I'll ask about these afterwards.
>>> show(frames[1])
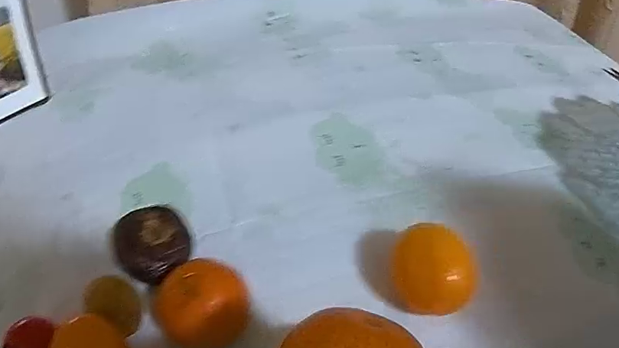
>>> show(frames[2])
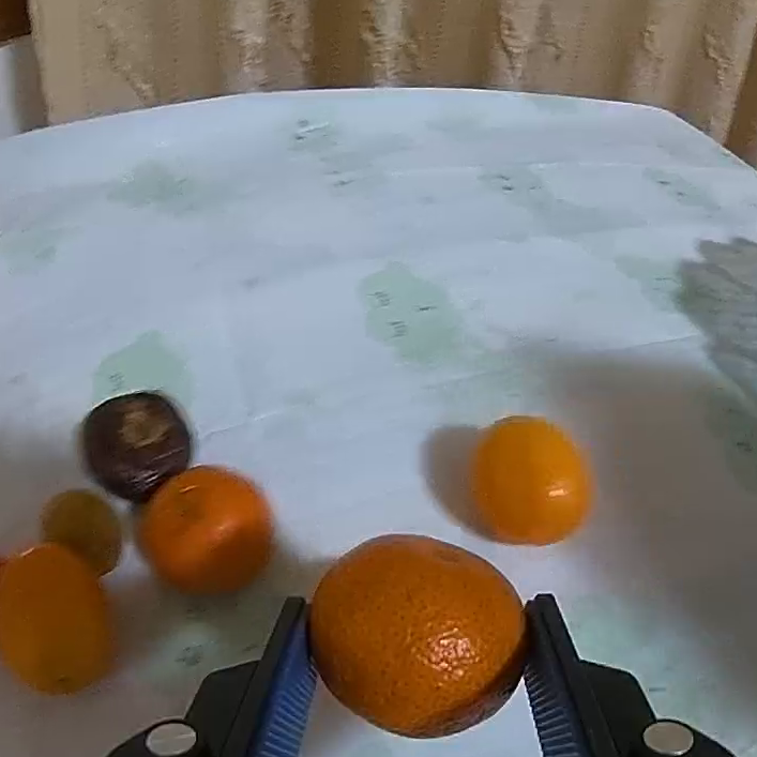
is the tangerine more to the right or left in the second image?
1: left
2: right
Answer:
2: right
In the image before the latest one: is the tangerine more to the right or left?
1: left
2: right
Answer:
2: right
